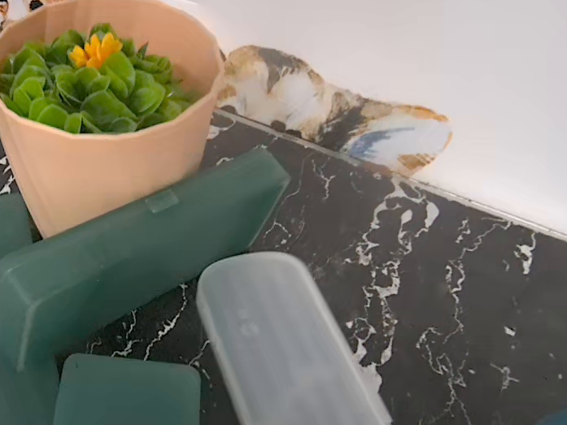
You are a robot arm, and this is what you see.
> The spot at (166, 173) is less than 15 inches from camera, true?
yes
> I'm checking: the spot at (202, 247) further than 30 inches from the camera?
no
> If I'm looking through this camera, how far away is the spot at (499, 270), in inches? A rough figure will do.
17 inches
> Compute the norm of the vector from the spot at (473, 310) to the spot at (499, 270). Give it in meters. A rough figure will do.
0.04 meters
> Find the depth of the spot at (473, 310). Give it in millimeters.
408 millimeters
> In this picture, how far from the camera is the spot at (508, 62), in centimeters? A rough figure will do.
45 centimeters
